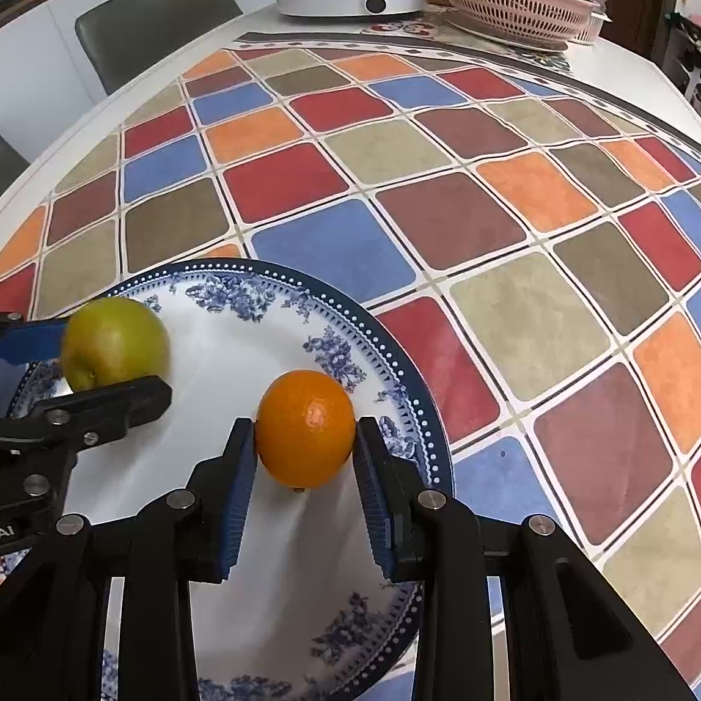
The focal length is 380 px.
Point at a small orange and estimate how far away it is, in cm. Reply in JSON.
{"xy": [307, 423], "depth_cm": 10.8}
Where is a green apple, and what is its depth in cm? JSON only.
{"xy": [113, 340], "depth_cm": 12.7}
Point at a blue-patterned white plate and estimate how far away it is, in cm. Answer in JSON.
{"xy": [307, 619], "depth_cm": 10.6}
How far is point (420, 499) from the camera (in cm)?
7.7
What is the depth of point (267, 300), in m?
0.170
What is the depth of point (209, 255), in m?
0.205
